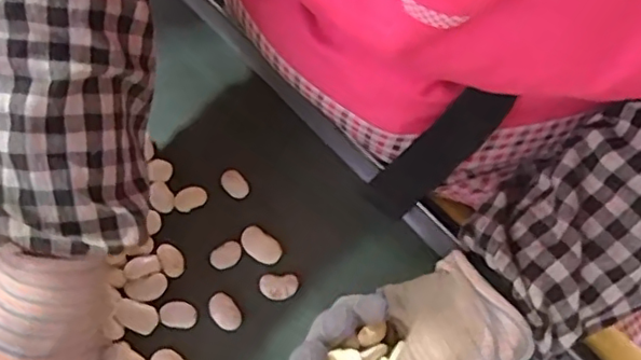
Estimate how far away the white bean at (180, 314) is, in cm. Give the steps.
Edges: (158, 314), (197, 314)
Physical size ≈ 2.5 cm
Size in pixels = 197 − 158 = 39 px
Focal length ≈ 640 px
Distance = focal length × physical size / size in pixels = 640 × 2.5 / 39 = 41.0 cm
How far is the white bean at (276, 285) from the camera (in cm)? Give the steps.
Edges: (258, 285), (299, 285)
Physical size ≈ 2.8 cm
Size in pixels = 299 − 258 = 41 px
Distance = focal length × physical size / size in pixels = 640 × 2.8 / 41 = 43.7 cm
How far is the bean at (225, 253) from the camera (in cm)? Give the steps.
Edges: (211, 265), (240, 246)
Physical size ≈ 2.4 cm
Size in pixels = √((240 − 211)² + (265 − 246)²) = 35 px
Distance = focal length × physical size / size in pixels = 640 × 2.4 / 35 = 43.9 cm
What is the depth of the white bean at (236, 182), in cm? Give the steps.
Edges: (224, 171), (245, 197)
Physical size ≈ 2.4 cm
Size in pixels = √((245 − 224)² + (197 − 171)²) = 33 px
Distance = focal length × physical size / size in pixels = 640 × 2.4 / 33 = 46.5 cm
